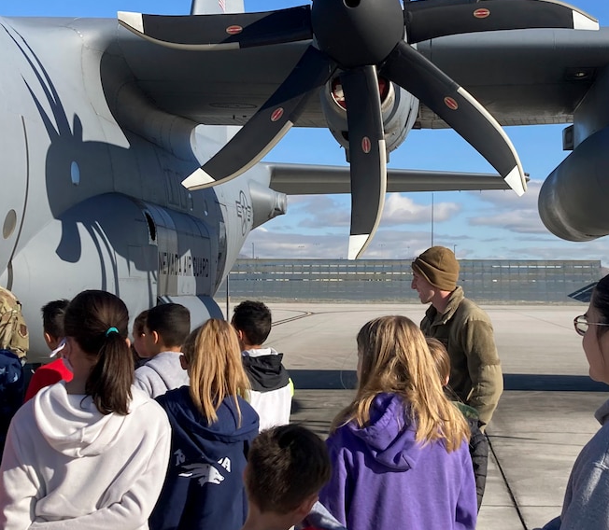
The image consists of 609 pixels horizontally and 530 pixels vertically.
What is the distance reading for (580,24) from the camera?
7258 millimetres

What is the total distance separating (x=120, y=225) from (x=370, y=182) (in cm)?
275

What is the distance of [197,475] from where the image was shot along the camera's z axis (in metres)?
3.02

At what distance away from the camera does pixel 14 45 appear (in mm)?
7970

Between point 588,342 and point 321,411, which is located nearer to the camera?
point 588,342

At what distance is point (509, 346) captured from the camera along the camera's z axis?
21.8 m

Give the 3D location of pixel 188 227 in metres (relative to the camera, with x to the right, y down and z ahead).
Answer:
(-1.45, -0.48, 10.59)

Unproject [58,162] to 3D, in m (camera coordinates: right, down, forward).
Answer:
(-2.36, -0.98, 8.14)

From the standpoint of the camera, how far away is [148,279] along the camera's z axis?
30.1ft

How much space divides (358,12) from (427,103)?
41.6 inches

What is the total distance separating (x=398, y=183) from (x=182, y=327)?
36.4 feet

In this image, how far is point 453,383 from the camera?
4358 mm

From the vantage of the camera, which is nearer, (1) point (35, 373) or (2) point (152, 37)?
(1) point (35, 373)

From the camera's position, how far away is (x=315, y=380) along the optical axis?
14.0m

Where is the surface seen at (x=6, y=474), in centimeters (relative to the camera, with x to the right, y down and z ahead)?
(-90, 63, 257)

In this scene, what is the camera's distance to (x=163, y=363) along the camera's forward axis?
3.72 metres

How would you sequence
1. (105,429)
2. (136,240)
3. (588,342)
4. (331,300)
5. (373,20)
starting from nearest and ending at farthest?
(588,342) → (105,429) → (373,20) → (136,240) → (331,300)

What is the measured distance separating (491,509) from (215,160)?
3.91 metres

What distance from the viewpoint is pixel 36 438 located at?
8.48ft

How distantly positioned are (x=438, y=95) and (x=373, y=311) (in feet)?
124

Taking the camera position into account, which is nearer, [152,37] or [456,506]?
[456,506]

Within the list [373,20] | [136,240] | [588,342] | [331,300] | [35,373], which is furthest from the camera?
[331,300]

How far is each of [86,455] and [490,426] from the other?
7.44 m
